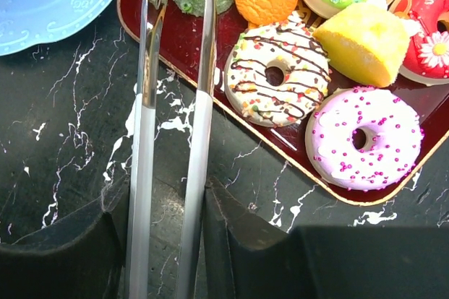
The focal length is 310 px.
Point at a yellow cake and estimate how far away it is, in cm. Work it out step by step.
Pixel: (363, 36)
Edge pixels: (338, 13), (397, 72)
Size in the image = sqrt((397 - 338)**2 + (72 - 13)**2) = 83 px
Real size ~ 4.8 cm
Distance = focal length * real size / size in the image = 310 * 4.8 / 83 = 17.9 cm
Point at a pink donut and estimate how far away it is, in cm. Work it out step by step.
Pixel: (365, 109)
Edge pixels: (359, 189), (368, 87)
Size in the image = sqrt((368 - 359)**2 + (189 - 87)**2) = 102 px
Real size ~ 6.5 cm
Distance = focal length * real size / size in the image = 310 * 6.5 / 102 = 19.8 cm
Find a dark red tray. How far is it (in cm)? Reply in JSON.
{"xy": [444, 103], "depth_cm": 21.5}
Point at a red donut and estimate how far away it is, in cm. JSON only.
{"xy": [444, 1], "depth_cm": 18.9}
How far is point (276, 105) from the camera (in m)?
0.200
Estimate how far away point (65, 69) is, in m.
0.256
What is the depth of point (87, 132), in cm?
25.5
